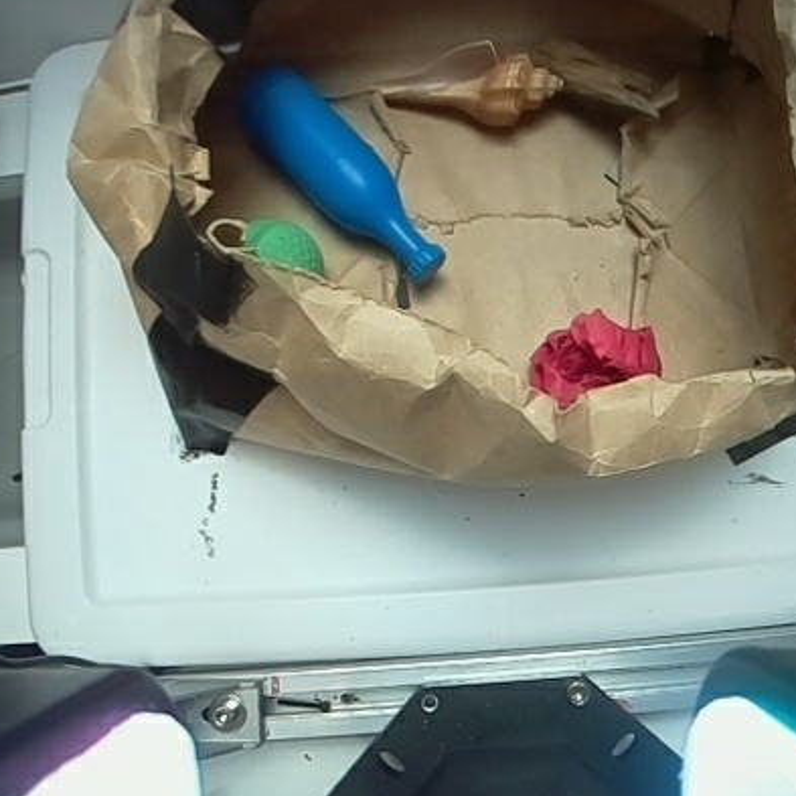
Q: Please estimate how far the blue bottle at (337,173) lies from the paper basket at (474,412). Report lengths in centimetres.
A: 14.9
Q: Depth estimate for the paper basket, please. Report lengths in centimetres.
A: 18.4
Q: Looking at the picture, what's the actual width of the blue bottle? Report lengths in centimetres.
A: 3.5
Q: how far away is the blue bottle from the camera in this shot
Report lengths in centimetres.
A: 27.4
